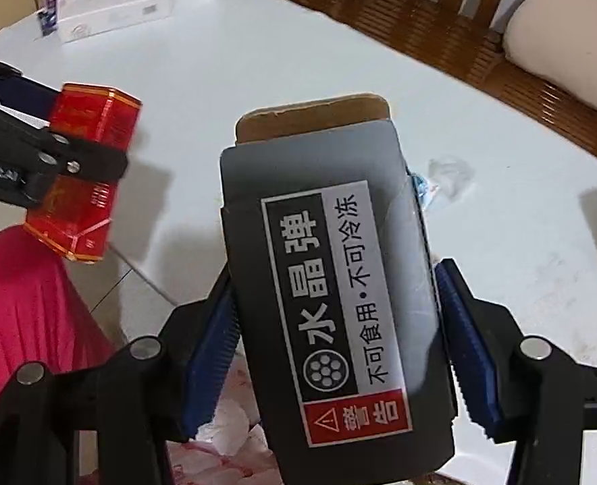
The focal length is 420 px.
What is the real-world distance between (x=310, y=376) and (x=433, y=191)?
36.3 cm

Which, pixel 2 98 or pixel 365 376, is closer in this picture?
pixel 365 376

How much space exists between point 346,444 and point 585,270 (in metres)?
0.427

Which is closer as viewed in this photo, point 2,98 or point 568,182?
point 2,98

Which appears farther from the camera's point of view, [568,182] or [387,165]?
[568,182]

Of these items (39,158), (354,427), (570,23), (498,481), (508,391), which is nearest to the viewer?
(508,391)

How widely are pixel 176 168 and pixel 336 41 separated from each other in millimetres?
331

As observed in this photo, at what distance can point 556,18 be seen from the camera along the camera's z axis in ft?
2.879

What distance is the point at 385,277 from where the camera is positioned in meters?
0.100

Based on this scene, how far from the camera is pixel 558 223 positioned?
1.394 ft

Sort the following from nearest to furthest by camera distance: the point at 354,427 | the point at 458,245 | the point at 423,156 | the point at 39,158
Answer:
the point at 354,427 → the point at 39,158 → the point at 458,245 → the point at 423,156

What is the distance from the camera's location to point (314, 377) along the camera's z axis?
10.1cm

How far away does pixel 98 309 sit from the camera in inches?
33.62

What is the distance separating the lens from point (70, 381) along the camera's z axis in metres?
0.078

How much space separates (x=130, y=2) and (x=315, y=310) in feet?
2.026

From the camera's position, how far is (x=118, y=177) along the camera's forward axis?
192 mm

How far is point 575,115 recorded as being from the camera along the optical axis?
3.031 feet

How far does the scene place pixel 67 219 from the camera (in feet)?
0.617

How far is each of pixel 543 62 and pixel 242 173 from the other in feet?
3.933

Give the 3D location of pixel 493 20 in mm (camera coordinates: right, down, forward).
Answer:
(633, -710, 1105)

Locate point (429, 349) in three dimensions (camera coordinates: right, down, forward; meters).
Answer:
(0.032, 0.028, 0.098)

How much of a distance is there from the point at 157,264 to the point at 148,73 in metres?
0.282

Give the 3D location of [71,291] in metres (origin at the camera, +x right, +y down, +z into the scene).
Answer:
(-0.299, 0.075, 0.489)
